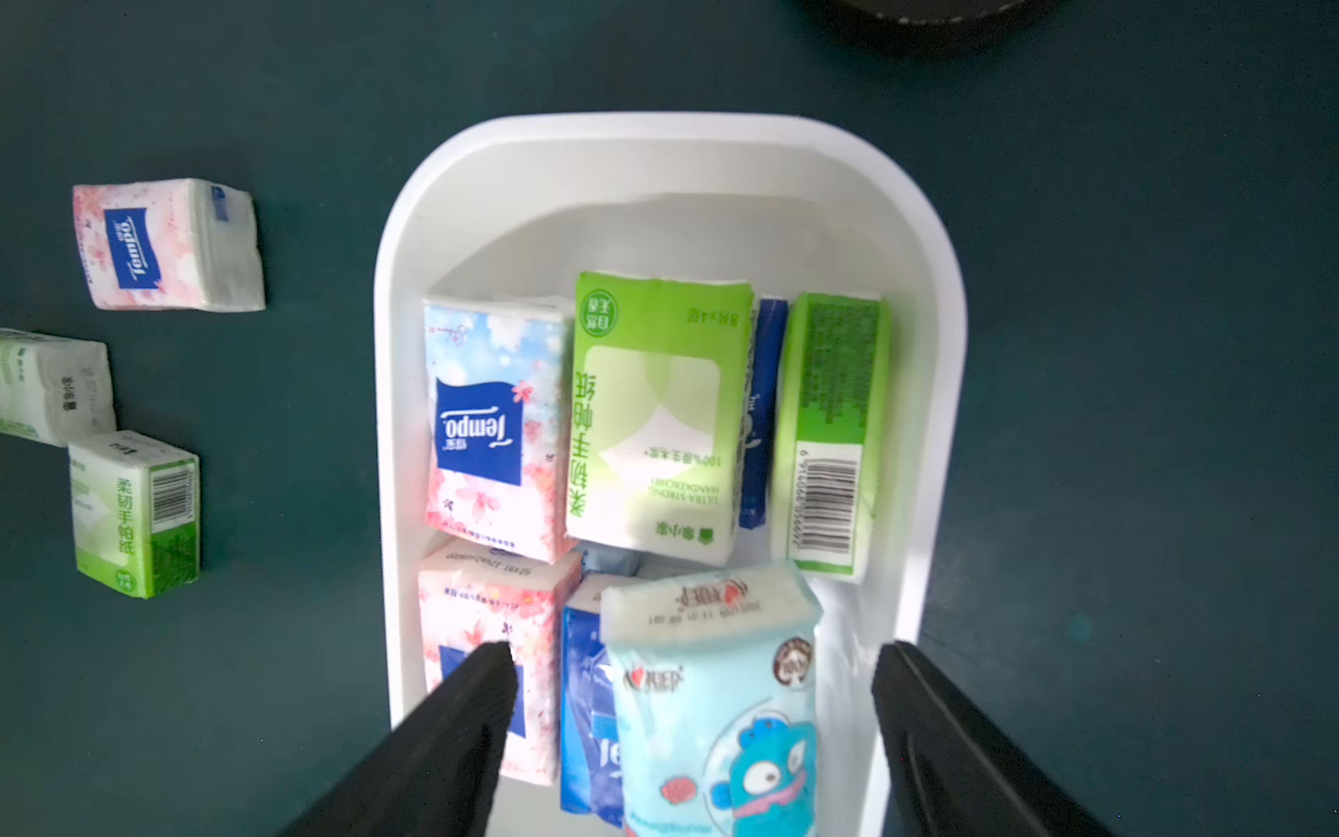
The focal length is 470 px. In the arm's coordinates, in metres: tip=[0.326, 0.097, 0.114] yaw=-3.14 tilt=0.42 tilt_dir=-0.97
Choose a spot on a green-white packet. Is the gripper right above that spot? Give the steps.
Green-white packet: pixel (660, 413)
Going straight down, the gripper lands at: (725, 599)
Gap right in the image ≈ -0.021 m
Gap up in the image ≈ 0.045 m
Image right, in the arm's axes = (cos(yaw), sin(yaw)) = (cos(-3.14), sin(-3.14)) = (-1.000, -0.002)
Image up, in the arm's axes = (-sin(yaw), cos(yaw)) = (0.002, -1.000)
Move = gap right * image right + gap up * image up = -0.021 * (-1.000, -0.002) + 0.045 * (0.002, -1.000) = (0.021, -0.045) m
Target = tip + move = (0.326, 0.097) + (0.021, -0.045) = (0.347, 0.052) m
Length of the move = sqrt(0.021^2 + (-0.045)^2) = 0.050 m
Lined up (within 0.02 m)? 0.050 >= 0.02, so no
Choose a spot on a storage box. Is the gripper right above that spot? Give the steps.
Storage box: pixel (653, 137)
Going straight down, the gripper lands at: (725, 599)
Gap right in the image ≈ -0.023 m
Gap up in the image ≈ 0.115 m
Image right, in the arm's axes = (cos(yaw), sin(yaw)) = (cos(-3.14), sin(-3.14)) = (-1.000, -0.002)
Image up, in the arm's axes = (-sin(yaw), cos(yaw)) = (0.002, -1.000)
Move = gap right * image right + gap up * image up = -0.023 * (-1.000, -0.002) + 0.115 * (0.002, -1.000) = (0.023, -0.115) m
Target = tip + move = (0.326, 0.097) + (0.023, -0.115) = (0.349, -0.018) m
Length of the move = sqrt(0.023^2 + (-0.115)^2) = 0.117 m
Lined up (within 0.02 m)? 0.117 >= 0.02, so no
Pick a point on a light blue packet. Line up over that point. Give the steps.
Light blue packet: pixel (716, 709)
Going straight down, the gripper lands at: (725, 599)
Gap right in the image ≈ 0.000 m
Gap up in the image ≈ -0.023 m
Image right, in the arm's axes = (cos(yaw), sin(yaw)) = (cos(-3.14), sin(-3.14)) = (-1.000, -0.002)
Image up, in the arm's axes = (-sin(yaw), cos(yaw)) = (0.002, -1.000)
Move = gap right * image right + gap up * image up = 0.000 * (-1.000, -0.002) + (-0.023) * (0.002, -1.000) = (0.000, 0.023) m
Target = tip + move = (0.326, 0.097) + (0.000, 0.023) = (0.326, 0.120) m
Length of the move = sqrt(0.000^2 + 0.023^2) = 0.023 m
Already lined up (within 0.02 m)? 0.023 >= 0.02, so no
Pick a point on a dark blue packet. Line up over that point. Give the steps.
Dark blue packet: pixel (765, 406)
Going straight down, the gripper lands at: (725, 599)
Gap right in the image ≈ 0.008 m
Gap up in the image ≈ 0.046 m
Image right, in the arm's axes = (cos(yaw), sin(yaw)) = (cos(-3.14), sin(-3.14)) = (-1.000, -0.002)
Image up, in the arm's axes = (-sin(yaw), cos(yaw)) = (0.002, -1.000)
Move = gap right * image right + gap up * image up = 0.008 * (-1.000, -0.002) + 0.046 * (0.002, -1.000) = (-0.008, -0.046) m
Target = tip + move = (0.326, 0.097) + (-0.008, -0.046) = (0.318, 0.051) m
Length of the move = sqrt((-0.008)^2 + (-0.046)^2) = 0.047 m
Already lined up (within 0.02 m)? 0.047 >= 0.02, so no
